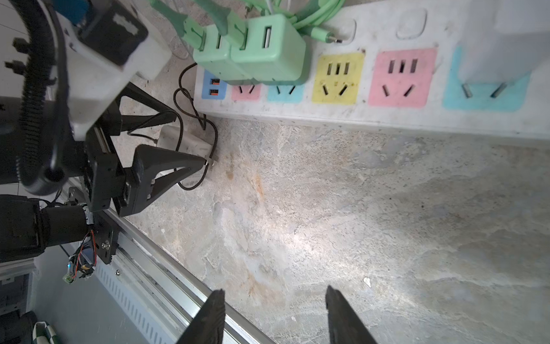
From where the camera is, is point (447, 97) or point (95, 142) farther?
point (95, 142)

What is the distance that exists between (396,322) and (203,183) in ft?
0.772

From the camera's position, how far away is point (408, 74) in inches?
5.54

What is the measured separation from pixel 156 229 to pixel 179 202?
0.067 m

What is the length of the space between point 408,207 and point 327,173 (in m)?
0.067

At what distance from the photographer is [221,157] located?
0.262m

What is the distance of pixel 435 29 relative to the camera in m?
0.134

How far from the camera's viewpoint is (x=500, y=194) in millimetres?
139

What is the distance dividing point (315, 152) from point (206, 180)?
14.7 cm

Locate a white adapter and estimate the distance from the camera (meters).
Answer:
[530,19], 0.077 meters

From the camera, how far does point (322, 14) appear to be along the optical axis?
161 mm

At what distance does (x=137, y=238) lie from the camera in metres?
0.348

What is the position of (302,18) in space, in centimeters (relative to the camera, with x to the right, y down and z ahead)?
(2.0, -10.5, 16.3)

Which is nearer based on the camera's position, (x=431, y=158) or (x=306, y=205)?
(x=431, y=158)

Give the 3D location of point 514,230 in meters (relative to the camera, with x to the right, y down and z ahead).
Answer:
(0.150, 0.034, 0.136)

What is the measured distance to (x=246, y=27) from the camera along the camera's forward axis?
5.65 inches

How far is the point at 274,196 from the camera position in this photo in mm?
224

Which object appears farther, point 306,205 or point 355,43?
point 306,205
